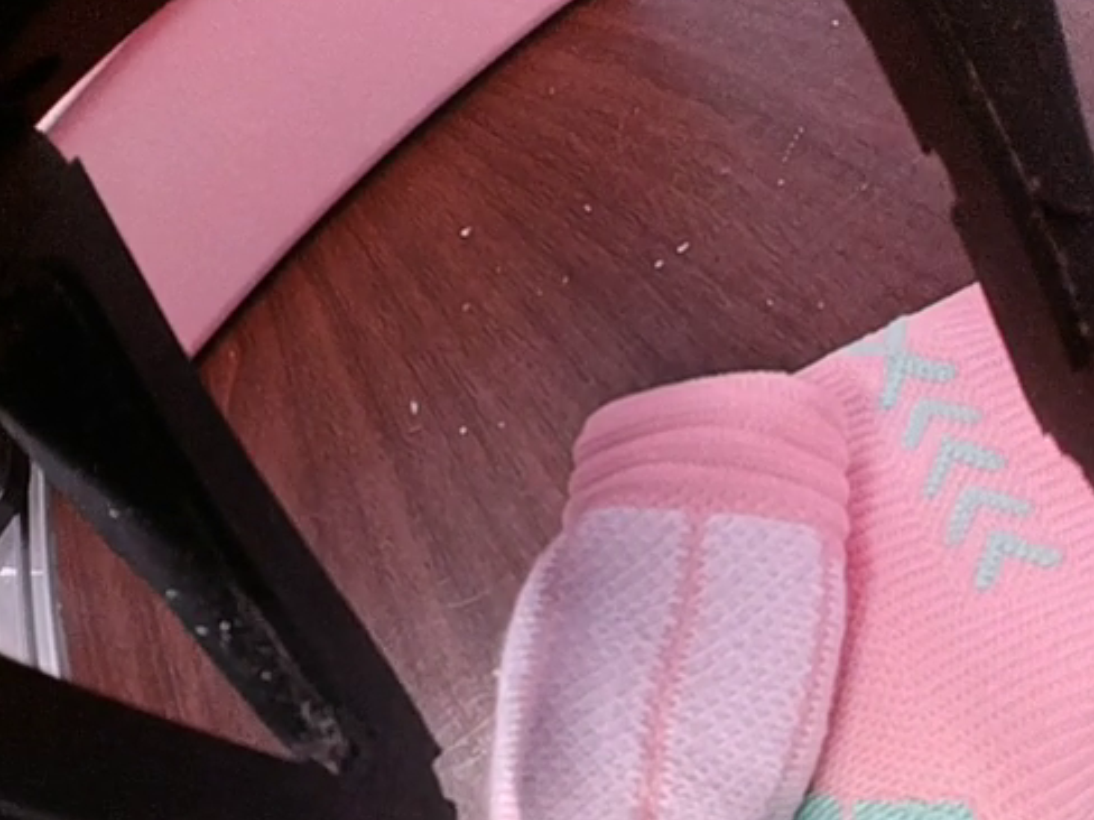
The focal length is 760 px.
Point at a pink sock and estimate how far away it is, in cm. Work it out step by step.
Pixel: (673, 644)
Edge pixels: (500, 679), (824, 725)
Apparent size = sqrt((824 - 500)**2 + (725 - 679)**2) = 327 px
Actual size ~ 3.8 cm
Depth = focal length * actual size / apparent size = 760 * 3.8 / 327 = 8.8 cm
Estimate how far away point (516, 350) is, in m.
0.133
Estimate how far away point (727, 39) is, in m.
0.147
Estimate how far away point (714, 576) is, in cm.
8.4
